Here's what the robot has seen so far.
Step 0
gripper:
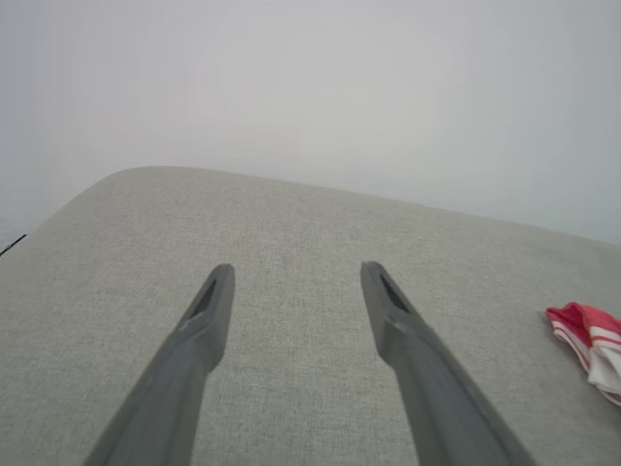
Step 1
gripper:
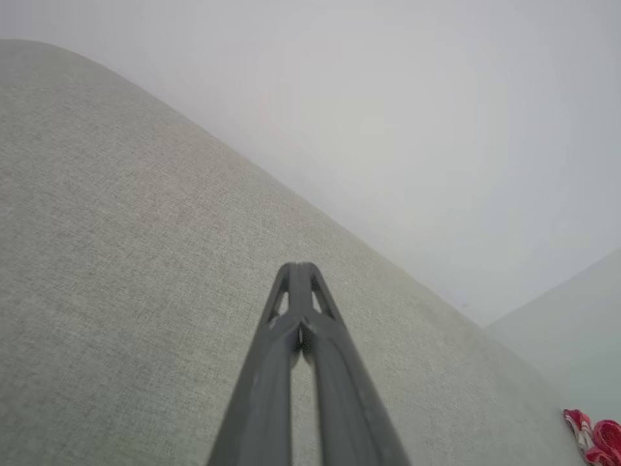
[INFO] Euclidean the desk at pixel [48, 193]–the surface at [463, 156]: 57.3 cm
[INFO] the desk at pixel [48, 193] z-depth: 19.7 cm
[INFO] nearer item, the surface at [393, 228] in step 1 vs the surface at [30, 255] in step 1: the surface at [30, 255] in step 1
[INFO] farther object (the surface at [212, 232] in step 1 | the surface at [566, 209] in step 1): the surface at [566, 209] in step 1
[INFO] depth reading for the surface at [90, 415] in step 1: 14.3 cm
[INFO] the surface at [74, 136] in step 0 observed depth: 51.9 cm
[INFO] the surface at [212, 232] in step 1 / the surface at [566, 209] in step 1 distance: 68.6 cm
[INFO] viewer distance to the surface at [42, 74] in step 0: 45.9 cm
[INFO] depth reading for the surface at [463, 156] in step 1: 55.5 cm
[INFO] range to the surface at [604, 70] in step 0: 50.2 cm
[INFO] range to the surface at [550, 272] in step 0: 35.3 cm
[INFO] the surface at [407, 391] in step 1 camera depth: 29.3 cm
